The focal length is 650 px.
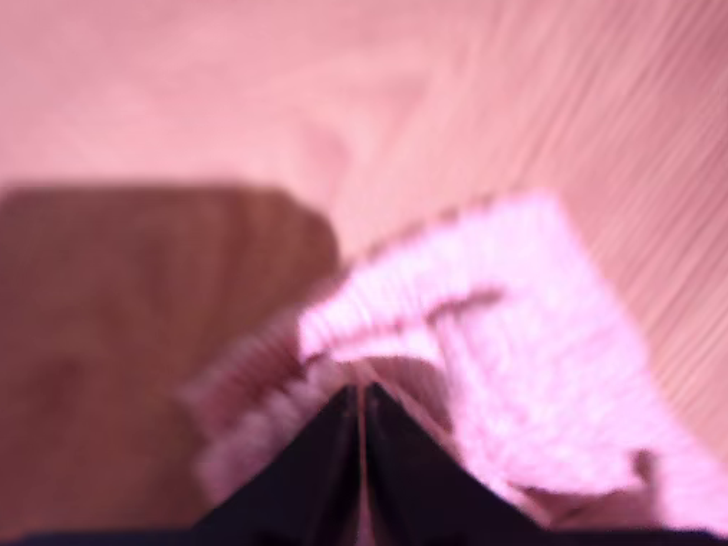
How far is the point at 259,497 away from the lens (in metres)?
0.088

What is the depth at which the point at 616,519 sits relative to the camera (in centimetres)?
15.3

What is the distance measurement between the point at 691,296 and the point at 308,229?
0.105 m

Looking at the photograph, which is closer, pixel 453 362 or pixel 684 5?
pixel 453 362

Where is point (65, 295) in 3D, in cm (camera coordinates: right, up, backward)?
(-7.6, -0.6, -16.4)

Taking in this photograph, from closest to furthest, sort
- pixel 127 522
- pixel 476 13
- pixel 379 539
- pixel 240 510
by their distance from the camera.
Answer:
pixel 240 510 < pixel 379 539 < pixel 127 522 < pixel 476 13

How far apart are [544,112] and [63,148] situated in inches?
5.29

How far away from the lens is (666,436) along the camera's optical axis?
0.529ft

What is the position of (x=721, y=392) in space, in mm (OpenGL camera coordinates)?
(93, -31, -174)

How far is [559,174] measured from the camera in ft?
0.605

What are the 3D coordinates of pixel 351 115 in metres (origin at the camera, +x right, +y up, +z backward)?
(-0.004, 0.044, -0.183)

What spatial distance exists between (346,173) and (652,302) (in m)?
0.089

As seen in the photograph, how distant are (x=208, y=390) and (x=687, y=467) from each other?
117 mm

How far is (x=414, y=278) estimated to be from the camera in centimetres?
15.8

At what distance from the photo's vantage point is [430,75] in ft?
0.616

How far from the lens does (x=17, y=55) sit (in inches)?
6.99

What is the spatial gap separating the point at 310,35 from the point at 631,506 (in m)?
0.149

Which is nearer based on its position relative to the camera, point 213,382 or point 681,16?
point 213,382

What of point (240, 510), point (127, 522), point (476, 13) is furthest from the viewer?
point (476, 13)

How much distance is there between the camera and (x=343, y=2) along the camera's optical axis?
191mm

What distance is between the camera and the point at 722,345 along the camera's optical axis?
177 millimetres

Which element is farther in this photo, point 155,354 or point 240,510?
point 155,354

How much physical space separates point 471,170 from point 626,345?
6.1cm
